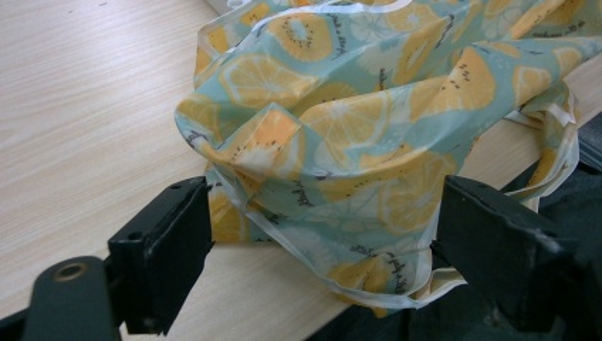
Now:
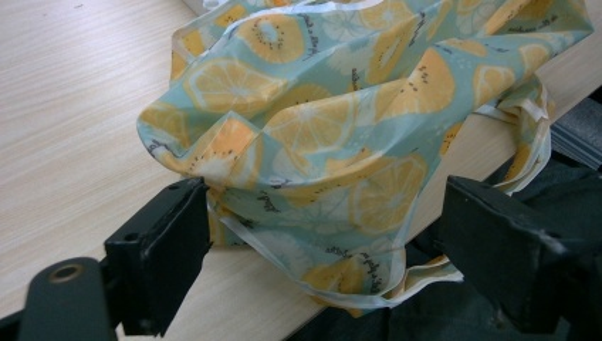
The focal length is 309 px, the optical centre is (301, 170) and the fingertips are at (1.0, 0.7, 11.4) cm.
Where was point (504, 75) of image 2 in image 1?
[541, 76]
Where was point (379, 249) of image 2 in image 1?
[404, 249]
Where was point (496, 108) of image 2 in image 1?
[519, 113]
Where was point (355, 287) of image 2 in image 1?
[380, 287]
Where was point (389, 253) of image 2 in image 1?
[415, 254]
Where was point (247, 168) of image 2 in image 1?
[291, 159]
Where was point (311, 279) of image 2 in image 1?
[337, 276]
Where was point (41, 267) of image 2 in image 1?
[47, 266]
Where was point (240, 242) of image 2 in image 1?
[265, 238]
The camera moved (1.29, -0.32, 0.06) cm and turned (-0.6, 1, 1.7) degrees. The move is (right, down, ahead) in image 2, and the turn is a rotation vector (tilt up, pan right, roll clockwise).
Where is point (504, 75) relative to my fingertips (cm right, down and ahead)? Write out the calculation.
In image 1: (541, 76)
Lens distortion: small
Without the rotation = (541, 76) rotated by (0.6, -1, -1.7) degrees = (530, 67)
Parallax in x = 530 - 504 = 26 px
Pixels from centre = 530 - 301 = 229 px
Depth = (focal length * move right - pixels from centre * move ahead) / parallax = (309 * 1.29 - 229 * 0.06) / 26 = (398.61 - 13.74) / 26 = 384.87 / 26 = 14.8 cm
Right of the camera = (x - centre x) * depth / focal length = (504 - 301) * 14.8 / 309 = 9.7 cm
Down from the camera = (y - centre y) * depth / focal length = (75 - 170) * 14.8 / 309 = -4.6 cm
Offset = (right, down, depth) - fingertips = (9.7, -4.6, 14.8) - (1.0, 0.7, 11.4) = (8.7, -5.3, 3.4) cm
Between the fingers? no
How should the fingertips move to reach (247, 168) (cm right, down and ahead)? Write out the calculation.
In image 1: (291, 159)
Lens distortion: small
Without the rotation = (291, 159) rotated by (0.6, -1, -1.7) degrees = (285, 156)
Parallax in x = 285 - 247 = 38 px
Pixels from centre = 285 - 301 = -16 px
Depth = (focal length * move right - pixels from centre * move ahead) / parallax = (309 * 1.29 - (-16) * 0.06) / 38 = (398.61 - (-0.96)) / 38 = 399.57 / 38 = 10.5 cm
Right of the camera = (x - centre x) * depth / focal length = (247 - 301) * 10.5 / 309 = -1.8 cm
Down from the camera = (y - centre y) * depth / focal length = (168 - 170) * 10.5 / 309 = -0.1 cm
Offset = (right, down, depth) - fingertips = (-1.8, -0.1, 10.5) - (1.0, 0.7, 11.4) = (-2.8, -0.8, -0.9) cm
Between the fingers? maybe
